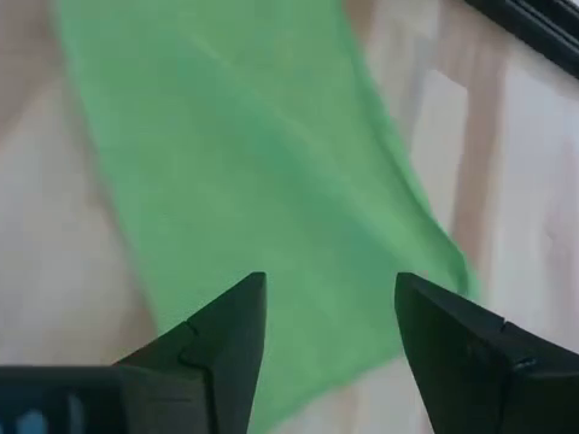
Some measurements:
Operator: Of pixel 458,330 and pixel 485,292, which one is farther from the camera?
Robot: pixel 485,292
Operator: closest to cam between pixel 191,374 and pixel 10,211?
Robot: pixel 191,374
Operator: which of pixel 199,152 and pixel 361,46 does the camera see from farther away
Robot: pixel 361,46
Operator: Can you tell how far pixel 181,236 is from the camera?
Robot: 20.6 centimeters
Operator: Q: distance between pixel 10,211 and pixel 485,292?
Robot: 28.9 centimeters
